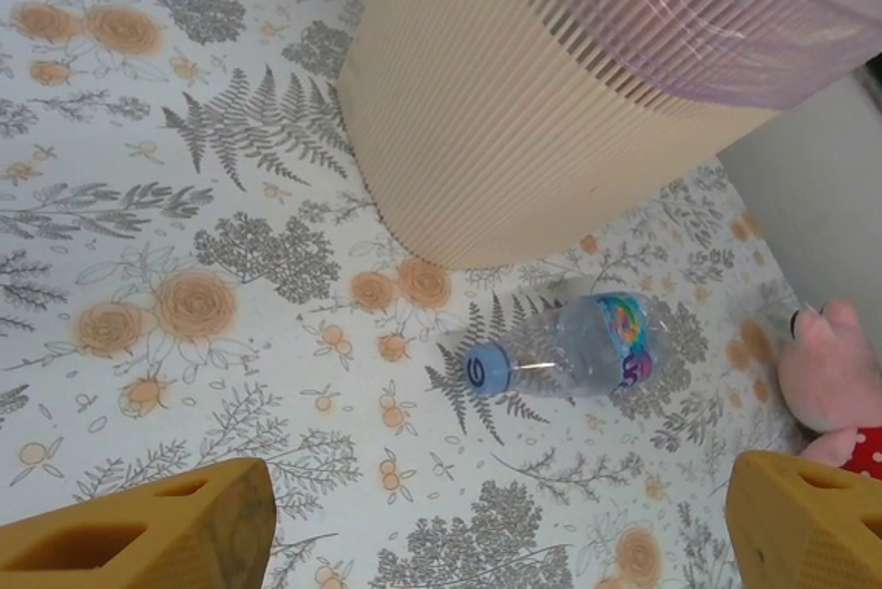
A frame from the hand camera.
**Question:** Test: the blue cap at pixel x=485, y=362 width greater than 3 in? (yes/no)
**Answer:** No

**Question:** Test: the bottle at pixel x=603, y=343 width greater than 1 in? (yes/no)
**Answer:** Yes

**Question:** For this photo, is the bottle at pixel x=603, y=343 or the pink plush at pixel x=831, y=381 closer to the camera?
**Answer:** The bottle

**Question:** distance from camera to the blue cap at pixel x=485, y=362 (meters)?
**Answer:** 0.373 m

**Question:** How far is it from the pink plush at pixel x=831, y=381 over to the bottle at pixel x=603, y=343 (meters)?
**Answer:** 0.255 m

